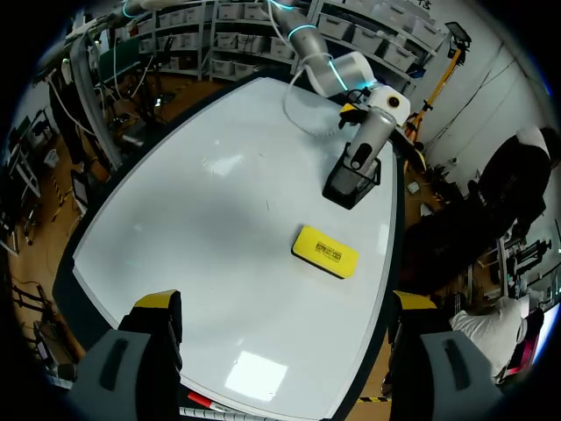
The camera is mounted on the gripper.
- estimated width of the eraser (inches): 2
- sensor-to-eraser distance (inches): 11
